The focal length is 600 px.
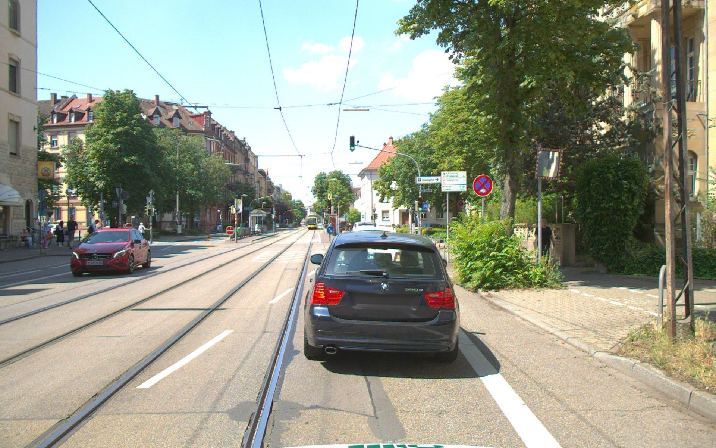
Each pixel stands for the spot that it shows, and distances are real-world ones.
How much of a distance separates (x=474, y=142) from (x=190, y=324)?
3523cm

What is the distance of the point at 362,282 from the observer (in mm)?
6101

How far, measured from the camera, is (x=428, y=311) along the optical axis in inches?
244

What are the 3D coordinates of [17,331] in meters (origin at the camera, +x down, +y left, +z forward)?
(1.53, 5.01, 8.70)

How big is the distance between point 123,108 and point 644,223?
47617 mm

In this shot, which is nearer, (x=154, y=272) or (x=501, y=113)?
(x=501, y=113)

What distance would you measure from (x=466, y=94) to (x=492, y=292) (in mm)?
6137

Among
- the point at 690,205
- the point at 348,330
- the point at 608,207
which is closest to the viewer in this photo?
the point at 348,330

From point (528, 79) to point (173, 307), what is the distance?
873cm

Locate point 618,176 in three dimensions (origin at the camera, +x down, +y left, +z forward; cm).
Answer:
(-115, -710, 1681)

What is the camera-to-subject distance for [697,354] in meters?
6.36

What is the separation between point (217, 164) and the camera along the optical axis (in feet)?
258

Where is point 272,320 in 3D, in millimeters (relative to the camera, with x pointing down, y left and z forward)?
(1531, 1471, 9689)

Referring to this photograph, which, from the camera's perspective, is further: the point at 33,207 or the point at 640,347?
the point at 33,207

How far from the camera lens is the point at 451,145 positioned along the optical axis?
46.2 m

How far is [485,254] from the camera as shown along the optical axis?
15646 mm

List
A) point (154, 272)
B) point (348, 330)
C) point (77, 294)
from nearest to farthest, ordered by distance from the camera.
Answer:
1. point (348, 330)
2. point (77, 294)
3. point (154, 272)

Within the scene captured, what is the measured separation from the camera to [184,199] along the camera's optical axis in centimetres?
7781

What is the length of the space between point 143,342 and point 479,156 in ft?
125

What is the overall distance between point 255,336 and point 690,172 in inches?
232

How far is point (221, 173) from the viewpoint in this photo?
259 feet

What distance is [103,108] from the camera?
56.3 metres
